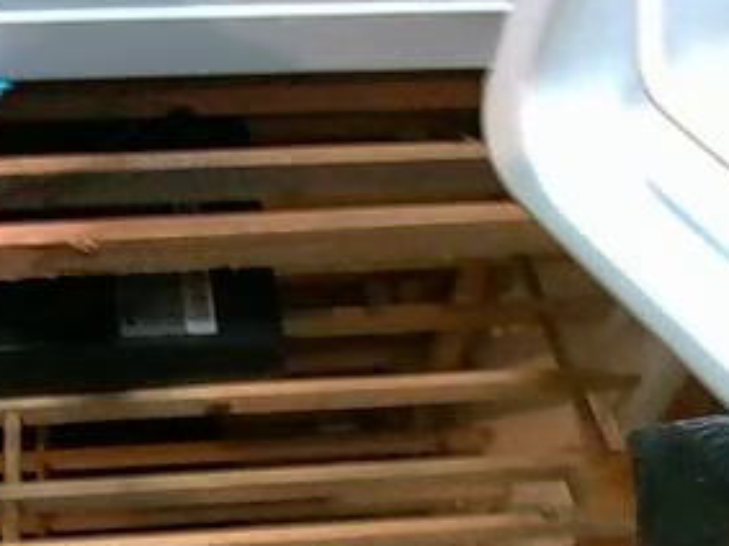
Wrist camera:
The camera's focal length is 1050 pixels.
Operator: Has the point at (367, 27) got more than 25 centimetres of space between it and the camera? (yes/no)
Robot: Yes
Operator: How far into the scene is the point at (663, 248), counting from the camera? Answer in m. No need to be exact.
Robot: 0.22 metres
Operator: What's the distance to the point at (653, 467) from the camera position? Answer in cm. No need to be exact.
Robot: 10 centimetres
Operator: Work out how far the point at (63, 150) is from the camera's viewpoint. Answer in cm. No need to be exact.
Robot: 33 centimetres
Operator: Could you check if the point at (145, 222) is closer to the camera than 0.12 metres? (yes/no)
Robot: No
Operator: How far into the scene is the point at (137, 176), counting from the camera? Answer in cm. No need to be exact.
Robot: 31 centimetres
